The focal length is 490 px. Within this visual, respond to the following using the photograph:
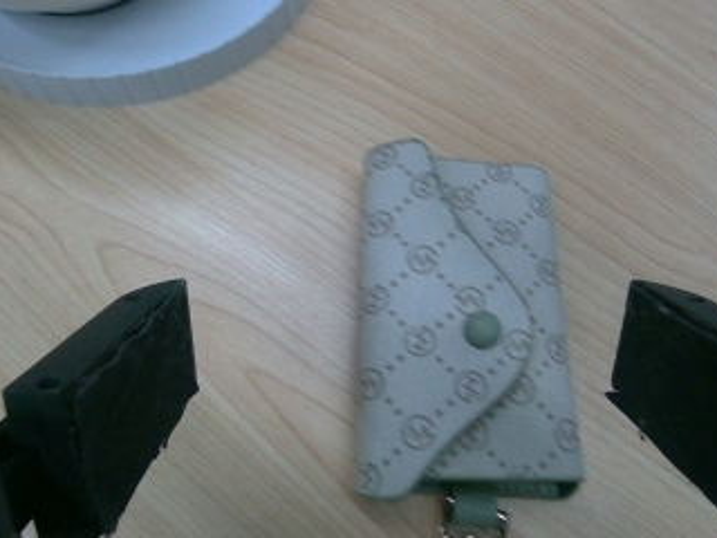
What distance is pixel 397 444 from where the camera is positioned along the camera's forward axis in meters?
0.125

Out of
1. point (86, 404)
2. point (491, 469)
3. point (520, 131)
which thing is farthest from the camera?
point (520, 131)

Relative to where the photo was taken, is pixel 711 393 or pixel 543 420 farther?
pixel 543 420

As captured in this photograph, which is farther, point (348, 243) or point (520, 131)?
point (520, 131)

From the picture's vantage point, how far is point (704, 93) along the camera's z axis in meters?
0.202

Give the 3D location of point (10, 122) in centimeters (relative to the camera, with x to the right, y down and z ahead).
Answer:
(-12.9, -5.5, 18.0)

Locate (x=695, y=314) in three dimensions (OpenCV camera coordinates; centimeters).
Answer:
(5.2, 0.7, 7.4)

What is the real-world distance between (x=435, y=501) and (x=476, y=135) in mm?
130

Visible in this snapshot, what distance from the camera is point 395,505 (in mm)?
142

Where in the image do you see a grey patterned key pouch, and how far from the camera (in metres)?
[464, 337], 0.135 metres

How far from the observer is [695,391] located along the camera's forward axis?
0.073m

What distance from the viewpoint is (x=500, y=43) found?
20.6 cm

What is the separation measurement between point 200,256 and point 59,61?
0.090 metres

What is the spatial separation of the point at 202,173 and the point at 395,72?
87 mm

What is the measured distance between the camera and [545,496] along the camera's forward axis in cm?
14.0

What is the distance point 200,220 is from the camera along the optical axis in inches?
6.70

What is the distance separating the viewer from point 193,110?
0.186m

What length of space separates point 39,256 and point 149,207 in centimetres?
3.9
